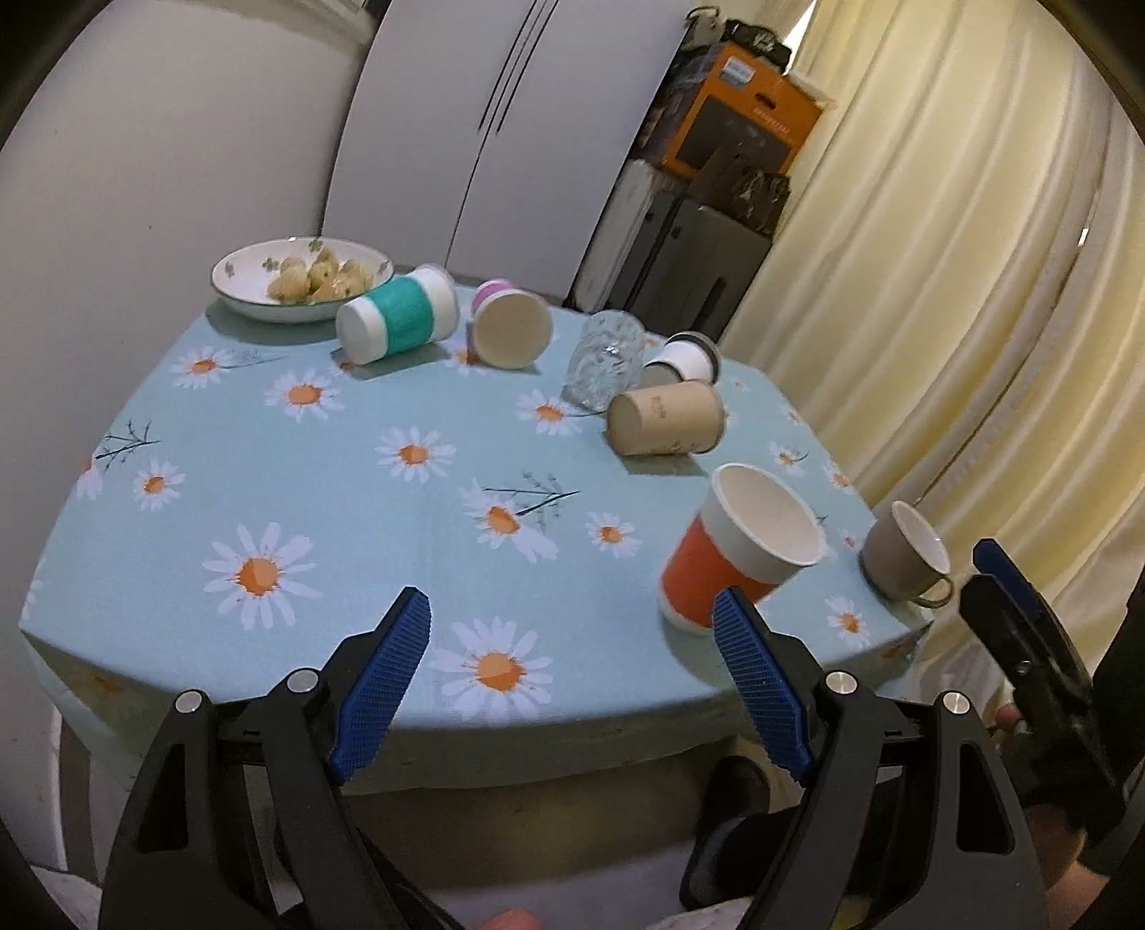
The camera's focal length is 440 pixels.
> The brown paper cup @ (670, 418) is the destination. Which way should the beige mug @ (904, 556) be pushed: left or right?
Left
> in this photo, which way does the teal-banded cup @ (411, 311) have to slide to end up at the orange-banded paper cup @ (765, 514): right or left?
Right
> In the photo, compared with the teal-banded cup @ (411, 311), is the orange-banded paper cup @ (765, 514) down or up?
Down
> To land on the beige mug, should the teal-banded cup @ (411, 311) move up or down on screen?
Down
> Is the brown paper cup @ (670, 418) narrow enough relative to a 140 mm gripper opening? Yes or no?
Yes
